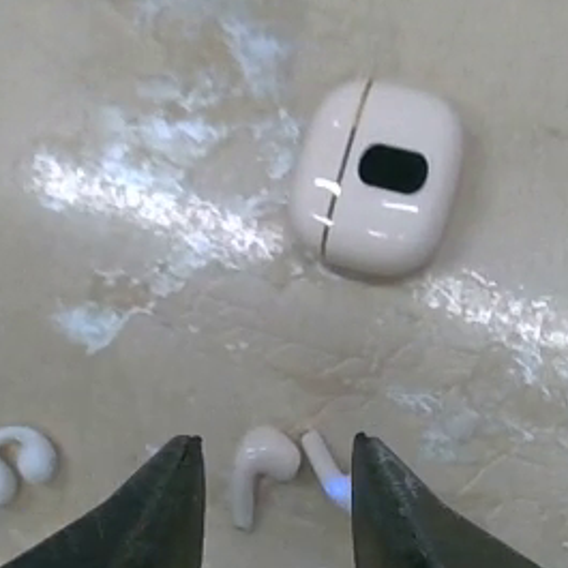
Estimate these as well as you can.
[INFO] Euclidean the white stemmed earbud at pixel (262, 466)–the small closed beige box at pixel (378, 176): 9 centimeters
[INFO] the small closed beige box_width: 4 centimeters
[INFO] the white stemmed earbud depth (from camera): 24 centimeters
